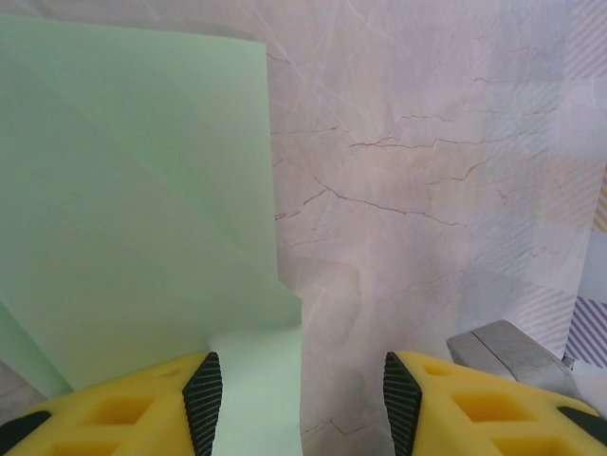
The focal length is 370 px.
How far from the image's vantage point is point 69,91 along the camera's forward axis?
64 mm

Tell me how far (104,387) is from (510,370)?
0.105 m

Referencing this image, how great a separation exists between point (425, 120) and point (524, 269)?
0.178 m

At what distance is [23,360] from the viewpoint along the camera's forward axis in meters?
0.068

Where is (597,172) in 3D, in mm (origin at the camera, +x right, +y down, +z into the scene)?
(288, -55, 355)

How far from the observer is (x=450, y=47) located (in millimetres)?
141

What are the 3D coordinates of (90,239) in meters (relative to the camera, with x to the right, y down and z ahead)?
(-0.041, 0.002, 0.072)

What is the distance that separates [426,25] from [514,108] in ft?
0.312

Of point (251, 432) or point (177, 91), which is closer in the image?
point (177, 91)

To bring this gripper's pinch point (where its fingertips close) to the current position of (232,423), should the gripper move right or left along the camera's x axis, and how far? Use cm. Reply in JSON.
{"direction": "left", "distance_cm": 2.0}

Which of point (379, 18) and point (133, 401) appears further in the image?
point (379, 18)

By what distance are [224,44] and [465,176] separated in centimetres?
12.9

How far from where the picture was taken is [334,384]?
0.441 ft

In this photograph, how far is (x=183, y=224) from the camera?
0.085 metres

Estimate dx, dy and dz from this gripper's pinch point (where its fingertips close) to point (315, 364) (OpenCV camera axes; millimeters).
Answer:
(5, 10, 32)

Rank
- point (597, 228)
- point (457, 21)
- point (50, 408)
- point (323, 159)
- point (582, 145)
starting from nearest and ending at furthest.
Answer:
point (50, 408), point (323, 159), point (457, 21), point (582, 145), point (597, 228)

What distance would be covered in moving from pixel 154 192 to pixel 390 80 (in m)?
0.084

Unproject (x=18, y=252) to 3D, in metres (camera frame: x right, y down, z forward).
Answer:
(-0.048, 0.004, 0.064)

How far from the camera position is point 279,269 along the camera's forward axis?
105 mm

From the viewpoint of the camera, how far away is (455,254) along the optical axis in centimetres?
17.9

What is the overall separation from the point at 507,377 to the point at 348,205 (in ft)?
0.220

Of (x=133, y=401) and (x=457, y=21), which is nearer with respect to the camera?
(x=133, y=401)

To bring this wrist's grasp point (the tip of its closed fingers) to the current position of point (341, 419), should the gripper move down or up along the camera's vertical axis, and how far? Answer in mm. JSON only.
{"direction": "down", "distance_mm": 38}

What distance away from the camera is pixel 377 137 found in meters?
0.122

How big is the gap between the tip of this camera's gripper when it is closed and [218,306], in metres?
0.026

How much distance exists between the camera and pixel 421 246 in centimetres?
15.6

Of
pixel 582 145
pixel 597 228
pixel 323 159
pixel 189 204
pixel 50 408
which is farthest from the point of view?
pixel 597 228
